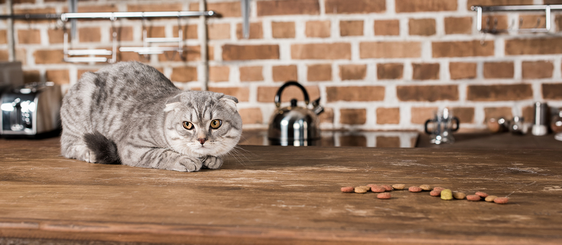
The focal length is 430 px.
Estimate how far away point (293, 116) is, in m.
1.782
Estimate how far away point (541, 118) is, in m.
1.861
